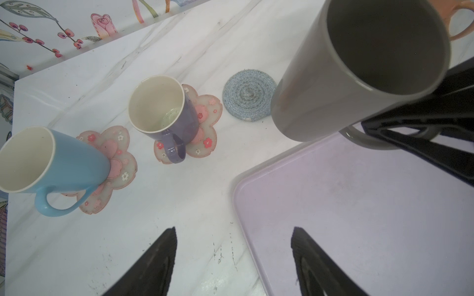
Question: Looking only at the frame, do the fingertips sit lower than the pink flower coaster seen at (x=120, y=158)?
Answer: Yes.

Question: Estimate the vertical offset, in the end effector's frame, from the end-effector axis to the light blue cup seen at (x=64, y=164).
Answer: Down by 1.4 inches.

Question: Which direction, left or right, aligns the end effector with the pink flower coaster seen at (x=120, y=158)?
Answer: Left.

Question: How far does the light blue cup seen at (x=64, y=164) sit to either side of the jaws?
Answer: Left by 9.0 inches.

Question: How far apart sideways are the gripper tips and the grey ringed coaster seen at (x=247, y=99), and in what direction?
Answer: Right by 1.0 inches.

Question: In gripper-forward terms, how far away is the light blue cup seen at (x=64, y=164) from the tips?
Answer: 4.9 inches.

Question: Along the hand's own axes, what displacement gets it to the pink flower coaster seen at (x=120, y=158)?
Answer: Left by 8.5 inches, down by 3.0 inches and forward by 8.2 inches.

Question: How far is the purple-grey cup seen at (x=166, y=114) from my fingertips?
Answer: 10.9 inches.

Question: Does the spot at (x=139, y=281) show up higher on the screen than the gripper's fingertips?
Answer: No.

